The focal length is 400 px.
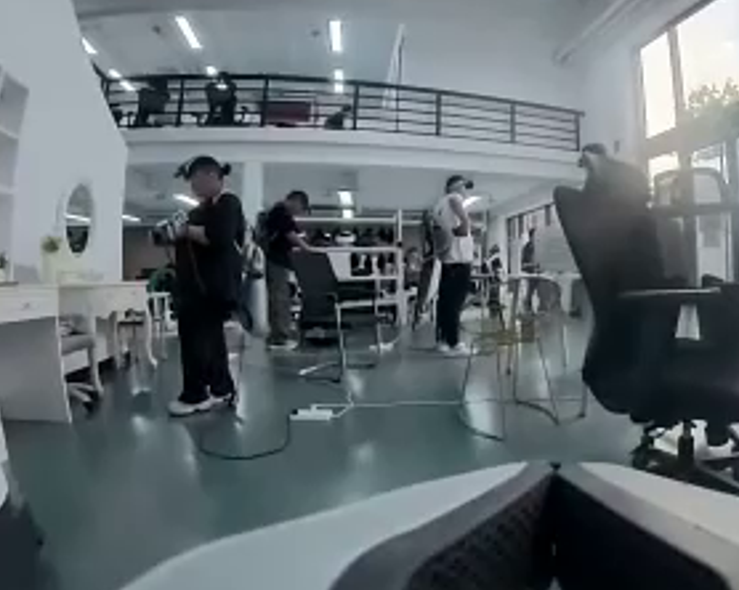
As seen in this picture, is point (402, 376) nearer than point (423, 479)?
No

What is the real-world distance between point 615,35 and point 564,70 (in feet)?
3.718

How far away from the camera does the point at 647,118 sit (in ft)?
14.868

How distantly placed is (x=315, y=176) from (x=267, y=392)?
4173 millimetres

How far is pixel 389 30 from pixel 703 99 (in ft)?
16.707

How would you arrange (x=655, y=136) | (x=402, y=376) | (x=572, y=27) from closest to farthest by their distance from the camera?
1. (x=402, y=376)
2. (x=655, y=136)
3. (x=572, y=27)

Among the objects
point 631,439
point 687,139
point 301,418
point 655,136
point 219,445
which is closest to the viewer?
point 631,439

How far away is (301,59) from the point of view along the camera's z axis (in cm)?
718.6

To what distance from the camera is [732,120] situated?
3.054 m

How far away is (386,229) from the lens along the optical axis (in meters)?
6.072

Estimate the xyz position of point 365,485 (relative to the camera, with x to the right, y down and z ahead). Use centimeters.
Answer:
(-4.9, 71.5, 152.7)

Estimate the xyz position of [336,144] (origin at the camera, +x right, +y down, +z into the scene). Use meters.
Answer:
(-0.523, -2.001, 5.513)

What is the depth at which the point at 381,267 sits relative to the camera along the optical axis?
19.731 ft

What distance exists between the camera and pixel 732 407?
63.3cm

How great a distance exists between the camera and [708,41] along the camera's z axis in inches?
127.28

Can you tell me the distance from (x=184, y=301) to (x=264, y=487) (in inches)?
55.46

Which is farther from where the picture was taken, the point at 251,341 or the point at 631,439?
the point at 251,341

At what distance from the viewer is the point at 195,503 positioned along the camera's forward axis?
1475mm

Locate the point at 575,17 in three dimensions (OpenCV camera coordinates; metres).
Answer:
(3.026, -4.736, 5.231)

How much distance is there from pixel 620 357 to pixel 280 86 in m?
6.598

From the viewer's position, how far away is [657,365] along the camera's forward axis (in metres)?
0.788

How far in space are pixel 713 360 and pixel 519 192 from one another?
18.529 ft

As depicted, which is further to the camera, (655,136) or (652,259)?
(655,136)
